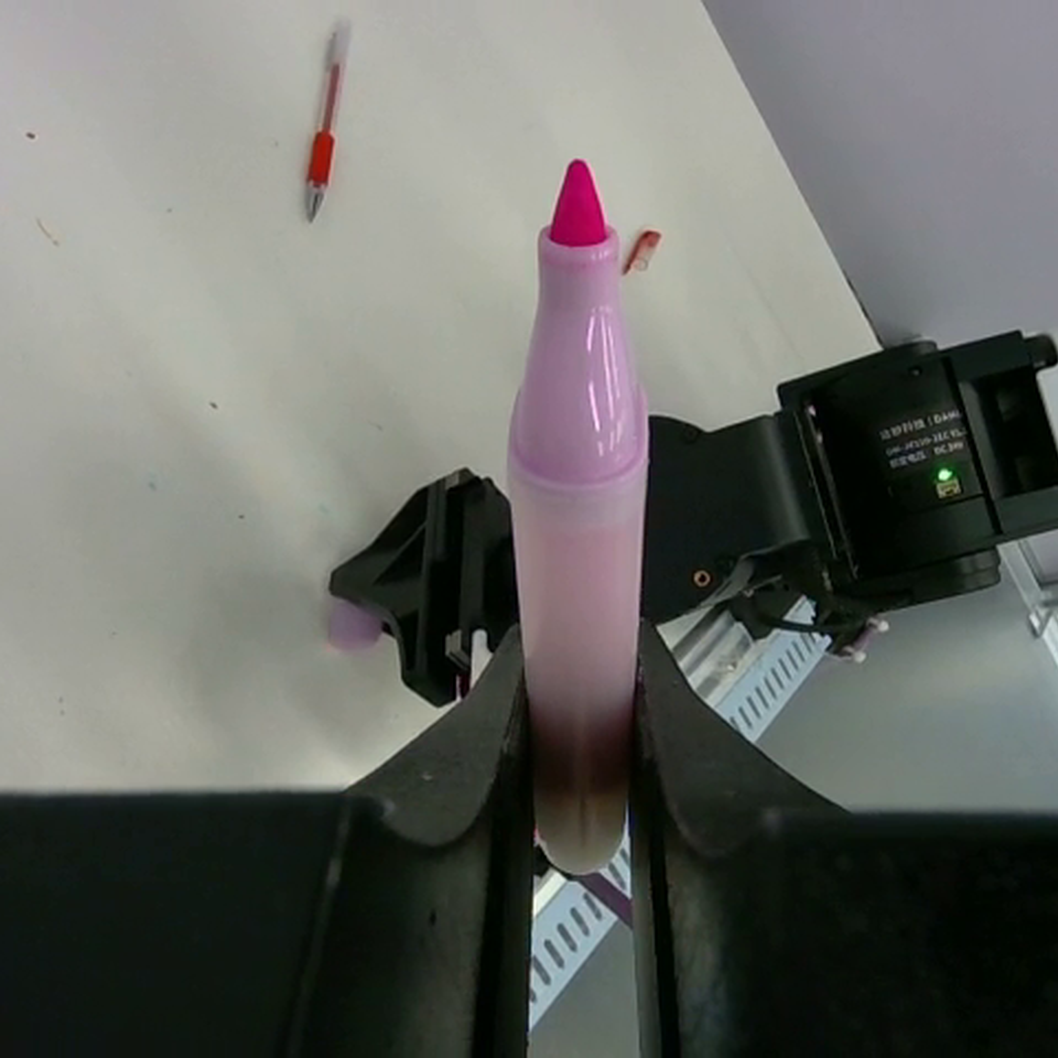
Would a stick that only spans the distance from the camera to the pink pen near 580,408 be long enough to touch the red pen near 320,164 from the camera?
a. no b. yes
a
If you trim the photo inward from its left edge, which gets cut off first, the red cap near 580,225 or the red pen near 320,164?
a. the red cap b. the red pen
b
Reading the picture like a line of English text, which of the red pen near 320,164 or the pink pen near 580,408 would you reach last?
a. the red pen b. the pink pen
b
If fog creeps into the image from the bottom edge, which of the red pen near 320,164 or the pink pen near 580,408 is swallowed first?
a. the pink pen b. the red pen
a
If a sensor reports each object's distance from the lens in meters, which reading would be higher, the red cap near 580,225 or the red pen near 320,164?
a. the red cap b. the red pen
b
